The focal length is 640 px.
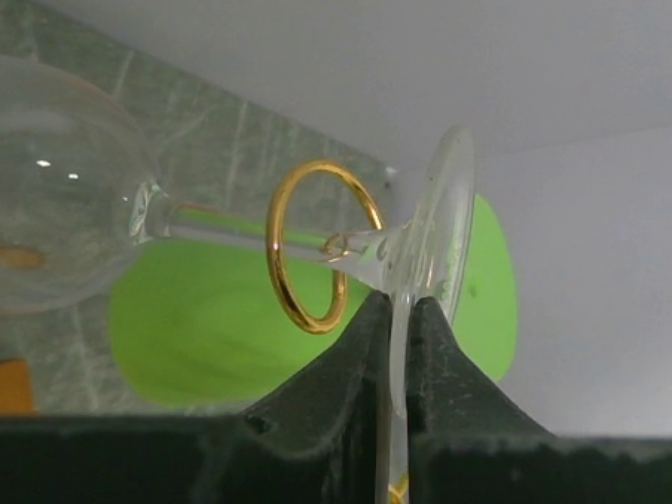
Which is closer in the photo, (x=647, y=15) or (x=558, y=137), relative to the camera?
(x=647, y=15)

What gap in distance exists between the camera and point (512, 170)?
3.034 ft

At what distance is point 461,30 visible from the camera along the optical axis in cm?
55.8

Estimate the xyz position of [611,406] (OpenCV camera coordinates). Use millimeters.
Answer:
(370, 208, 823)

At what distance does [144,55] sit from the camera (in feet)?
1.918

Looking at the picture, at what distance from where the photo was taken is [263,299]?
0.638 ft

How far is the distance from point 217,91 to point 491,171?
17.71 inches

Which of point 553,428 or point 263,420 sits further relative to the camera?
point 553,428

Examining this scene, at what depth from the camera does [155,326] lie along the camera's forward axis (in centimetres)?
20.3

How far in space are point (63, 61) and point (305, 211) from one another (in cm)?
32.3

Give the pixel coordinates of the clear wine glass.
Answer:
(14,205)

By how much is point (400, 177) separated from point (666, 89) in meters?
0.432

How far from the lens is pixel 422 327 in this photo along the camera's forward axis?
114mm

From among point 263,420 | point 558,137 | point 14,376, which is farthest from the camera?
point 558,137

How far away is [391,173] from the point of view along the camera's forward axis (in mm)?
991

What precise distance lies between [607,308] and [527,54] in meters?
0.403

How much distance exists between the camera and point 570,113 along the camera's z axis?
764 mm

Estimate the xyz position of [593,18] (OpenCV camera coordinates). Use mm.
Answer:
(227, -206, 531)
